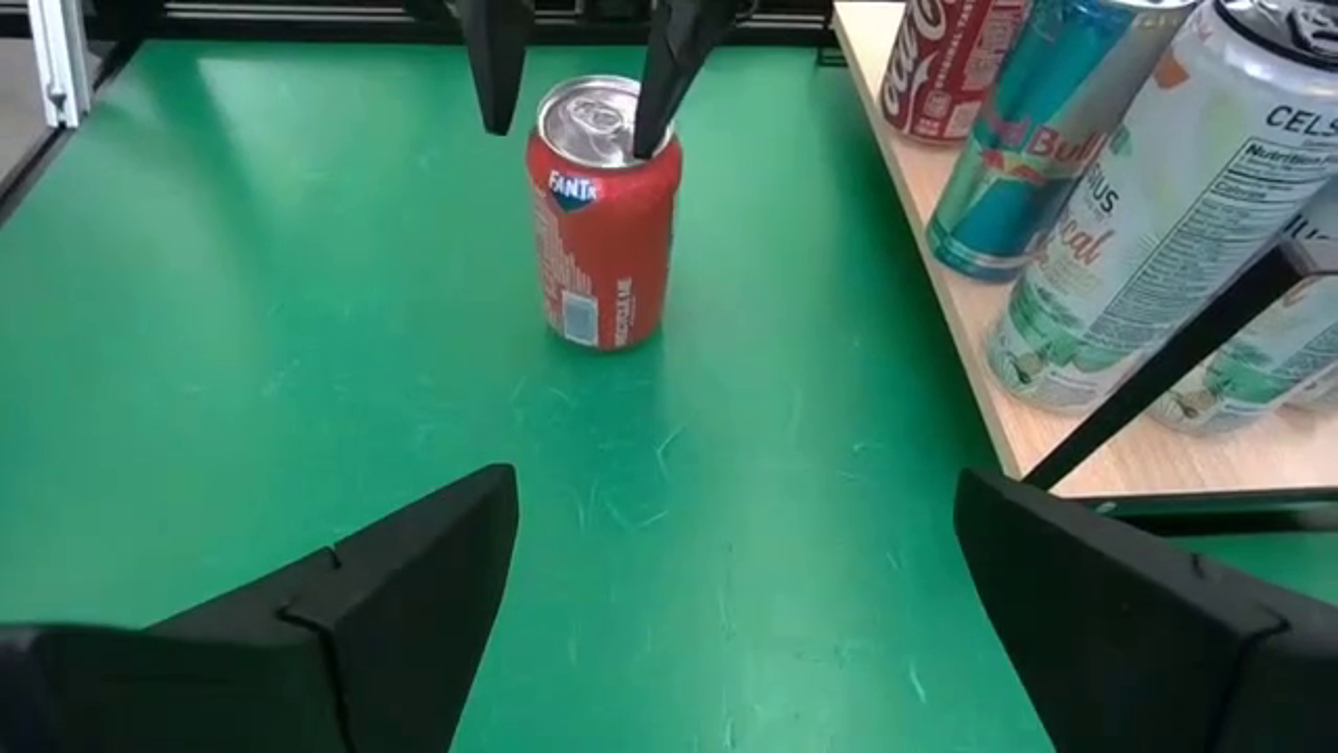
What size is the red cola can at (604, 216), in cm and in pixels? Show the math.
Actual span ~ 12.8 cm
Edge pixels: (604, 76), (604, 348)
Span in the image = 348 - 76 = 272 px
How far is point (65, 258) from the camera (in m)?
0.383
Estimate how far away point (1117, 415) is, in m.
0.217
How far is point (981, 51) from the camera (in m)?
0.355
